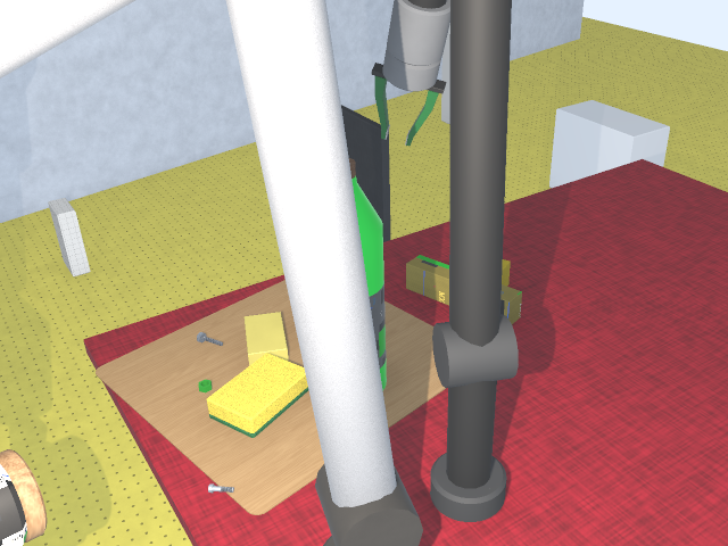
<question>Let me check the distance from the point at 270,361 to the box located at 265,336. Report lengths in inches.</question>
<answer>Approximately 2.8 in.</answer>
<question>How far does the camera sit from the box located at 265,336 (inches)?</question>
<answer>The camera is 42.5 in from the box located at 265,336.</answer>
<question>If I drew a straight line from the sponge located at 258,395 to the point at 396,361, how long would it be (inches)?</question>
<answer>~8.0 in</answer>
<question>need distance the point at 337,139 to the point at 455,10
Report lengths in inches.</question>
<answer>Looks like 7.0 in.</answer>
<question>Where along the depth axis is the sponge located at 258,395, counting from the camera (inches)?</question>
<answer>The sponge located at 258,395 sits about 37.6 in away.</answer>
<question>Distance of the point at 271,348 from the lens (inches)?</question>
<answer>That's 41.4 in.</answer>
